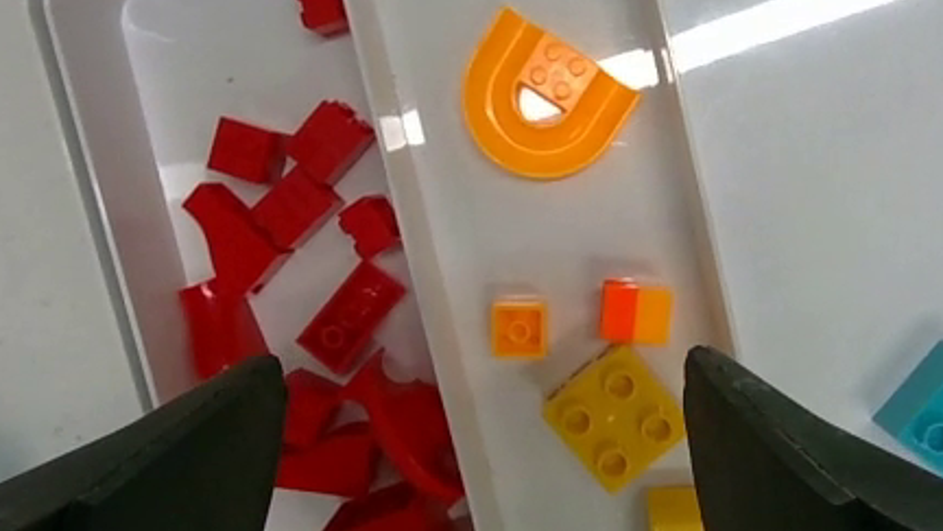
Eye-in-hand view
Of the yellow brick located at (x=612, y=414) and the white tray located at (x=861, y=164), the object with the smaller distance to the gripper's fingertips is the yellow brick.
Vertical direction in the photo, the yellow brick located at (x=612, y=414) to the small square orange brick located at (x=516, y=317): up.
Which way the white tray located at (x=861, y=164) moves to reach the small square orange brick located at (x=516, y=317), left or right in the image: left.
